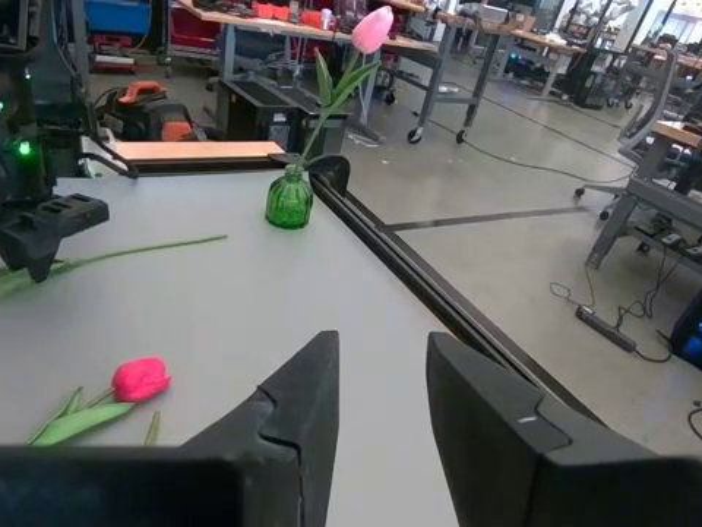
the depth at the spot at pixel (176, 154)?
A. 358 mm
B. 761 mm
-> B
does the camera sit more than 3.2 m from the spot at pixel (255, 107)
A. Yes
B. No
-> B
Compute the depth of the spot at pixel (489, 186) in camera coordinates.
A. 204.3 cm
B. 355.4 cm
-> B
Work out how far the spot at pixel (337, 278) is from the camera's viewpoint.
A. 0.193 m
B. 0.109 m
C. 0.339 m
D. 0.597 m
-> D
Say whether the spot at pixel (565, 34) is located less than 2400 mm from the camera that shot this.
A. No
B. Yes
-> A
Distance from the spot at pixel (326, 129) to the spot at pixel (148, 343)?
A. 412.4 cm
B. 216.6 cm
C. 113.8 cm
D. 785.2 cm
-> B
